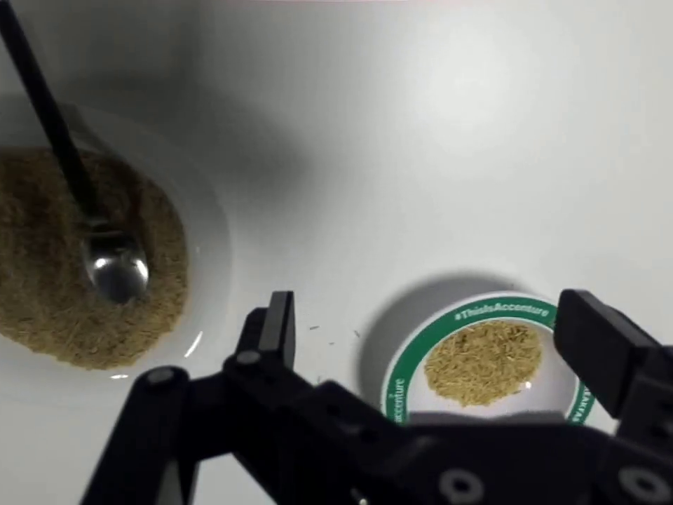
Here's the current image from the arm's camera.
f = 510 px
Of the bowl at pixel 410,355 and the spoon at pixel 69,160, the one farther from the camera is the bowl.
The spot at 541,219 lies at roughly 15.1 inches from the camera.
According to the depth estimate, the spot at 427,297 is 15.7 inches from the camera.
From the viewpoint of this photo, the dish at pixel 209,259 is 14.4 inches away.
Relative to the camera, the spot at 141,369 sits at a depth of 14.6 inches.
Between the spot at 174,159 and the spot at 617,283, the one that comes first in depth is the spot at 174,159.
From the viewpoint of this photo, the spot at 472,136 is 14.0 inches away.
